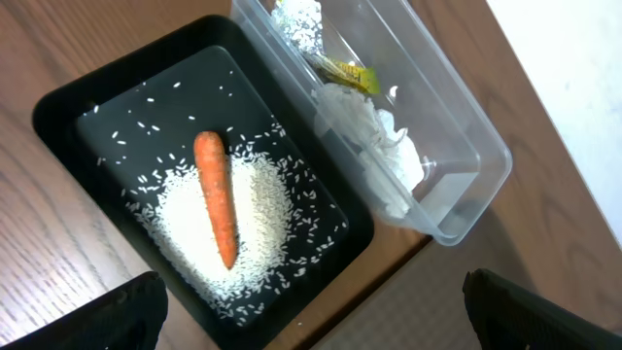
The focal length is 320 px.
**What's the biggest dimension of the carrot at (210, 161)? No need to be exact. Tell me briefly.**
I'd put the carrot at (210, 161) at 5 in.

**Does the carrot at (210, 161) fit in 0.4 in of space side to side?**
no

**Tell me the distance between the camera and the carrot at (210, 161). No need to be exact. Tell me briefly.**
11 in from the camera.

